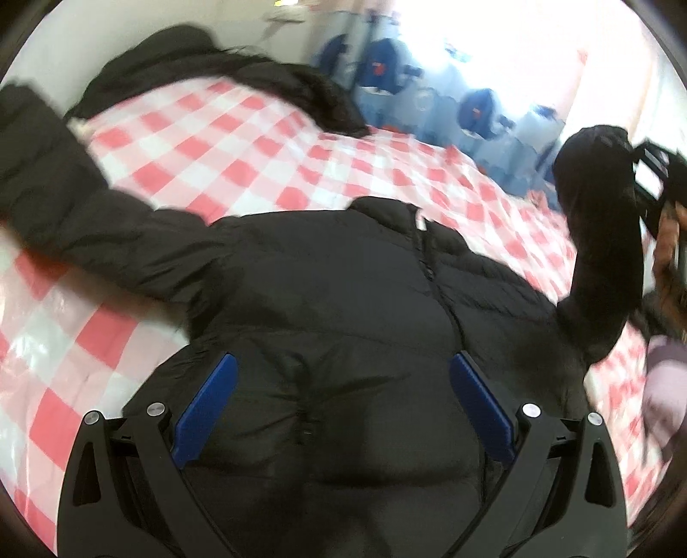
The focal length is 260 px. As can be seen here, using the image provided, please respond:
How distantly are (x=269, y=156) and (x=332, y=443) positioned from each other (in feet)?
1.606

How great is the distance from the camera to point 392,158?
2.165 ft

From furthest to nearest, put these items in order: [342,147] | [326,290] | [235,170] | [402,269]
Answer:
[342,147] → [235,170] → [402,269] → [326,290]

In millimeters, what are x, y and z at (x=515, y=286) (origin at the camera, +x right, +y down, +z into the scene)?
(303, 17, 388)

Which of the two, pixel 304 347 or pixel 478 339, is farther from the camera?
pixel 478 339

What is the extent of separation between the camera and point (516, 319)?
0.961ft

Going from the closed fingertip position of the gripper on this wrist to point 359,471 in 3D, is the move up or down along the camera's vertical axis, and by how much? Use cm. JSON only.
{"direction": "down", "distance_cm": 8.5}

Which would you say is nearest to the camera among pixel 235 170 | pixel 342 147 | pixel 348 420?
pixel 348 420

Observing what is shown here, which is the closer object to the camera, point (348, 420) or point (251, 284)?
point (348, 420)

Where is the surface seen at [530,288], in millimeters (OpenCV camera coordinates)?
(346, 21, 393)

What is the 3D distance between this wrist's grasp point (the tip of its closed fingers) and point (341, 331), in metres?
0.059

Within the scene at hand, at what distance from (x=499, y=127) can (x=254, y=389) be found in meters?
1.143

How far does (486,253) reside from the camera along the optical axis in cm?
51.3

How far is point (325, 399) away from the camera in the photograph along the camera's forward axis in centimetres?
15.7

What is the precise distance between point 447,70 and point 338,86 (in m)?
0.410

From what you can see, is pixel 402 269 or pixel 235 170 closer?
pixel 402 269

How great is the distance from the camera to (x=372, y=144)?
2.303 feet

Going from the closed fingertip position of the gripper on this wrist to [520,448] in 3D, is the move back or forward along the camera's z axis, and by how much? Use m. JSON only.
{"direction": "back", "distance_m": 0.083}

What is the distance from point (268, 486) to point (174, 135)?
520 mm

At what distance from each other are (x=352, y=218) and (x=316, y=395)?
271 mm

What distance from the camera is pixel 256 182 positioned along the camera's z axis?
41.8 cm

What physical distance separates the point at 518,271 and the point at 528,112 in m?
0.763

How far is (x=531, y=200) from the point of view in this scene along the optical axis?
965 millimetres

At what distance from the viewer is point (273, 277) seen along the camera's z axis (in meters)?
0.213

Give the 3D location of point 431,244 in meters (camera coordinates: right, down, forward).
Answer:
(0.148, -0.053, 0.417)

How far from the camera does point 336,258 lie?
0.937 ft

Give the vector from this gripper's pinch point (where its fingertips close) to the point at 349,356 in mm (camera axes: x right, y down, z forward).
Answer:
(5, 21, 46)
